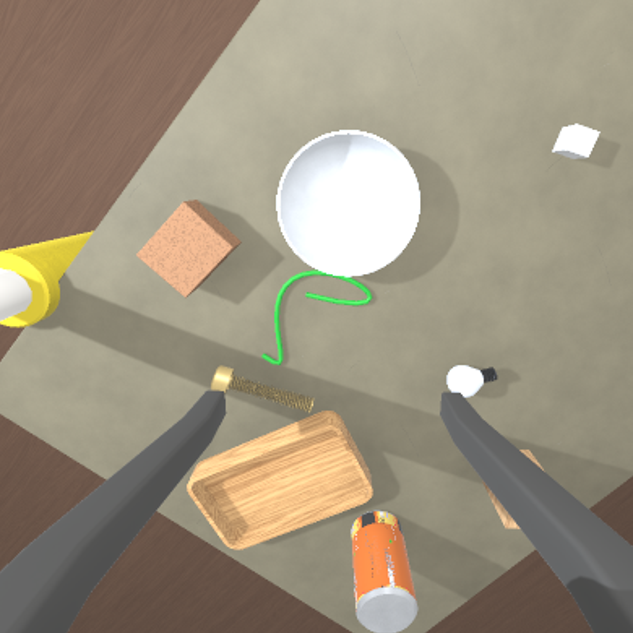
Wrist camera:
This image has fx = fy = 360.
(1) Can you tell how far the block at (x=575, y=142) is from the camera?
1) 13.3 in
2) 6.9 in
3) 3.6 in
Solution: 1
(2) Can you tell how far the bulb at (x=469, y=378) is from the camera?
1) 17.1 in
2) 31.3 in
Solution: 1
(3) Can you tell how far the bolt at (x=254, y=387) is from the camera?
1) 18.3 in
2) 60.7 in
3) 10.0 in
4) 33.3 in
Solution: 1
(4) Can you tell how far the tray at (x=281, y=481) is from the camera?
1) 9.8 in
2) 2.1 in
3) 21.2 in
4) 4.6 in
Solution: 3
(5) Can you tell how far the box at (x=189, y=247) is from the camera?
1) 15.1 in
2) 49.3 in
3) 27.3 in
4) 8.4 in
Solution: 1
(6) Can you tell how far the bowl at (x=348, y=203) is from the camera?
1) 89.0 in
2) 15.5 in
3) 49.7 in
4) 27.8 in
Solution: 2
